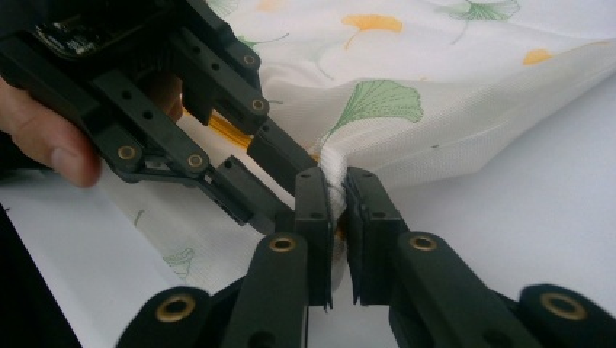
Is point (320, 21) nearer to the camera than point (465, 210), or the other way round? point (465, 210)
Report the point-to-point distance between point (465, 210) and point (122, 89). ~16.6 cm
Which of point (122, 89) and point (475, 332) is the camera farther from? point (122, 89)
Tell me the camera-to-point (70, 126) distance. ~11.7 cm
